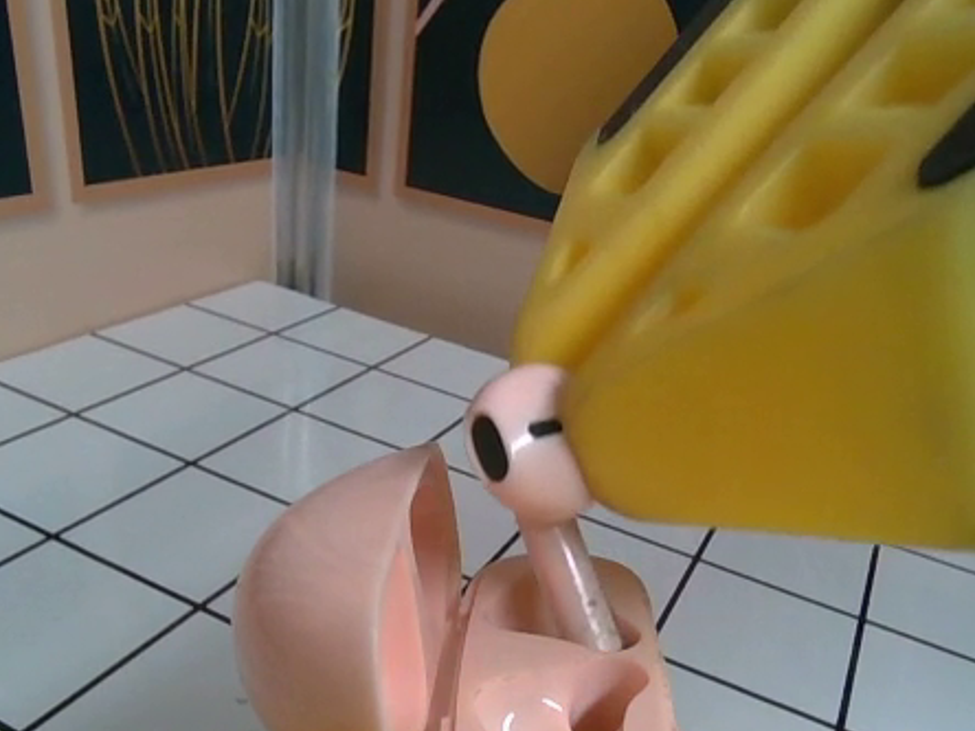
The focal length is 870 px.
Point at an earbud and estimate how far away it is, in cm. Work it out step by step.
Pixel: (519, 451)
Opposite edges: (508, 372), (539, 525)
Apparent size = sqrt((539 - 508)^2 + (525 - 372)^2) = 156 px
Physical size ≈ 1.5 cm
Depth = focal length * physical size / apparent size = 870 * 1.5 / 156 = 8.4 cm
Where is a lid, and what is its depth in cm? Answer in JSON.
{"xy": [352, 582], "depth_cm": 6.7}
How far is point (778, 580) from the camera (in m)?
0.520
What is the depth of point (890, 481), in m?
0.072
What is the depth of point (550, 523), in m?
0.084
